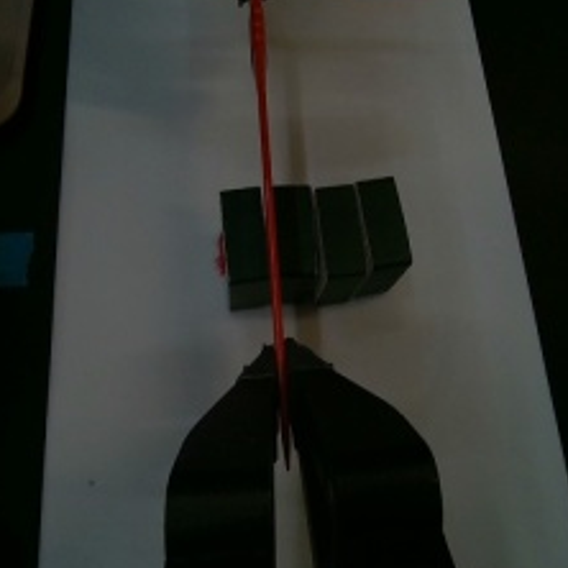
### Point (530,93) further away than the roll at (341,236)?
yep

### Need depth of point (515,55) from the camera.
About 27.4 cm from the camera.

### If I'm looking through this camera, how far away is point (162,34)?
The camera is 25.4 cm from point (162,34).

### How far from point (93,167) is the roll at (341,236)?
It comes to 14.7 cm.

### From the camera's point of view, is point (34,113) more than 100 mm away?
yep

